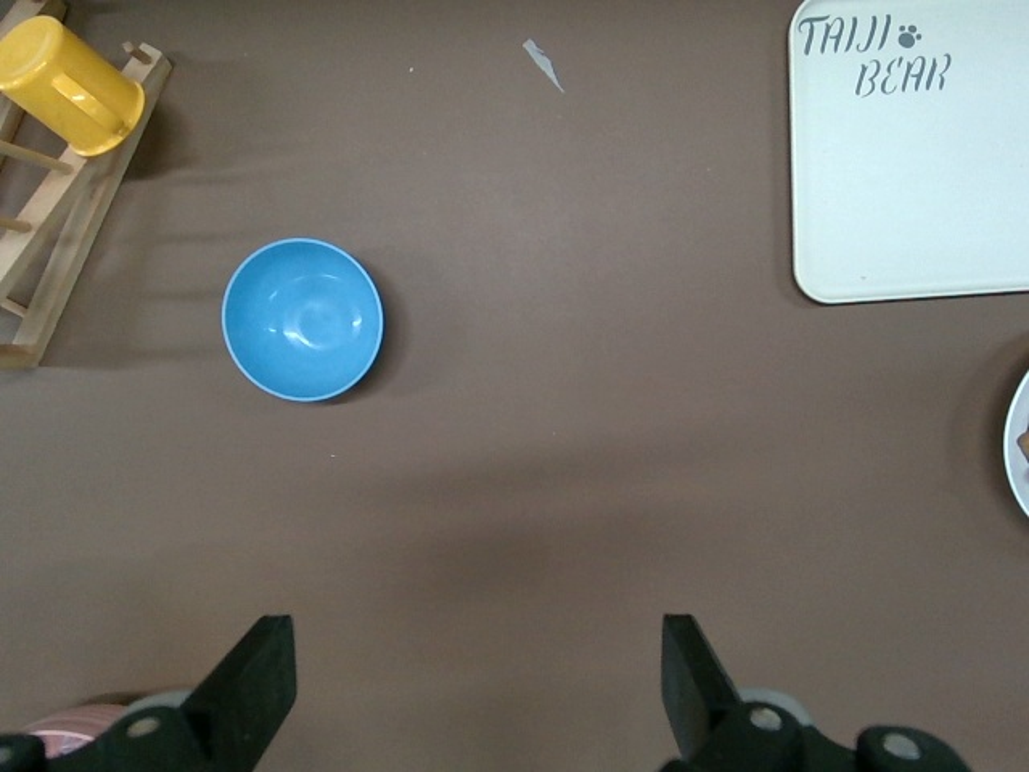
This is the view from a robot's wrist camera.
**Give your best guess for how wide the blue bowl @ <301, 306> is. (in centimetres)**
Around 13.4 centimetres across.

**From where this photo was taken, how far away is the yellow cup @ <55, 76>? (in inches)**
Estimated at 17.5 inches.

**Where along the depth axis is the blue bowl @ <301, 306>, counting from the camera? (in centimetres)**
That's 54.8 centimetres.

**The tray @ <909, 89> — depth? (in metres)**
It's roughly 0.539 metres from the lens.

